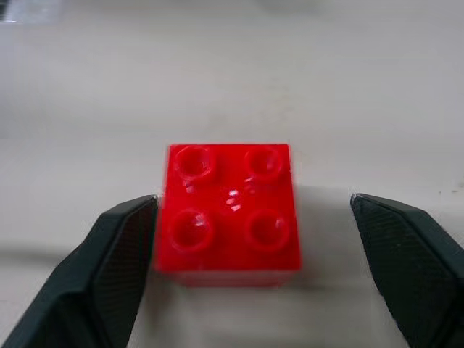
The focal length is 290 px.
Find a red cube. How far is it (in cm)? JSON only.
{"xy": [228, 231], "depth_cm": 7.0}
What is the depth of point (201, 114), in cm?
11.9
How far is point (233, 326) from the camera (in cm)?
8.3
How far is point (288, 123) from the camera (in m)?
0.12
